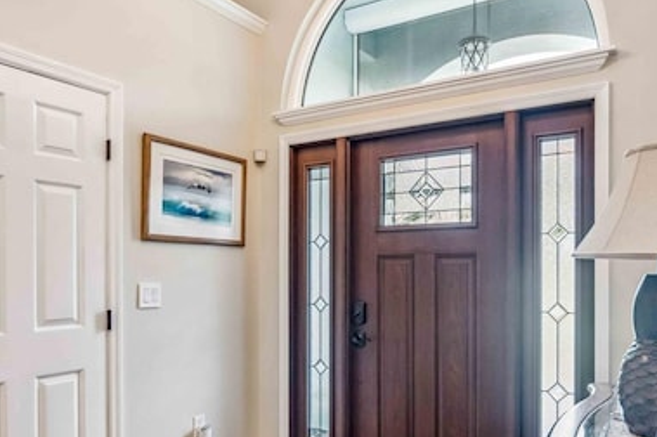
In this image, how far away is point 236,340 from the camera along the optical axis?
10.3ft

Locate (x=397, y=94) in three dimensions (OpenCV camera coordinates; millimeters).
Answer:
(366, -628, 2815)

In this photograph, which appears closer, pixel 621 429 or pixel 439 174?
pixel 621 429

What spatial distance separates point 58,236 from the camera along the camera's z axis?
2.39 m

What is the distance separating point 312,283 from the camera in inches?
123

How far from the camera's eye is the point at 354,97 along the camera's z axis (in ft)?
9.73

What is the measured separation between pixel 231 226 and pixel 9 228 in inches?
45.1

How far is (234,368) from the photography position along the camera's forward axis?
10.2 ft

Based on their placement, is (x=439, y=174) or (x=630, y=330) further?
(x=439, y=174)

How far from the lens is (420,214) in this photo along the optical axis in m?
2.80

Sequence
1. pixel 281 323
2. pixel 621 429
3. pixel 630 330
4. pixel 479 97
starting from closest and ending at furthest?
pixel 621 429 → pixel 630 330 → pixel 479 97 → pixel 281 323

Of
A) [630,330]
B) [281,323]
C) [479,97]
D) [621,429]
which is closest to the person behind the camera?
[621,429]

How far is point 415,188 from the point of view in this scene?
2833 mm

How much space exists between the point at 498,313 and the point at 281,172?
148 cm

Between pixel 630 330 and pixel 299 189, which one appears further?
pixel 299 189

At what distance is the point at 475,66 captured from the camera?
2709mm

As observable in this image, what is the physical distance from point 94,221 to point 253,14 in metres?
1.59

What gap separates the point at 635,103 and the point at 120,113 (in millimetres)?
2283

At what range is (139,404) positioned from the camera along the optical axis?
263 cm

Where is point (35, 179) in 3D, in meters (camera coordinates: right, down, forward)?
(-1.16, -0.14, 2.33)

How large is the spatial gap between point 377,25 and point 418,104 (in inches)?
24.2

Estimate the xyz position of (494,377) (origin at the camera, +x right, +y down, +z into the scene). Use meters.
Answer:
(0.80, 0.76, 2.46)

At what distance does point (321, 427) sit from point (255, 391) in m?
0.47
